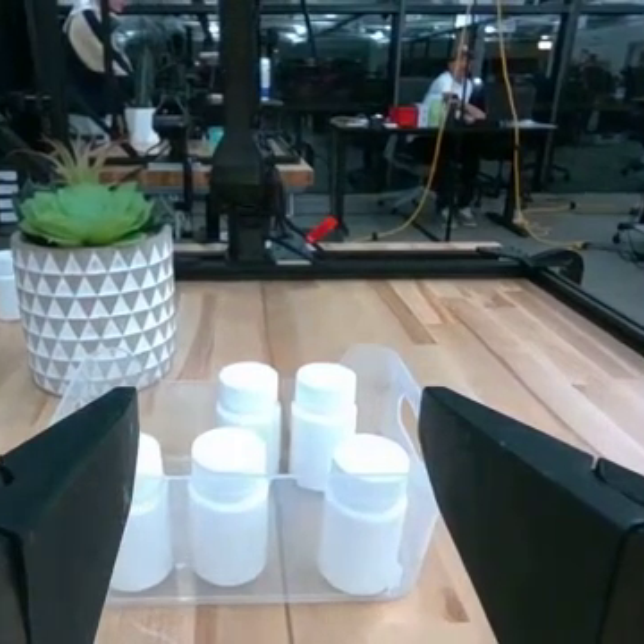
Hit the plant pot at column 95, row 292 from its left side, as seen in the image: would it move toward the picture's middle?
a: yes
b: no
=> a
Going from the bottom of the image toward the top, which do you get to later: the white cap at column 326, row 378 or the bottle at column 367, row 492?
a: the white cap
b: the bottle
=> a
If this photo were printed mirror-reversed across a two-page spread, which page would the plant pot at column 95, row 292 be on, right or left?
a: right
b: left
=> a
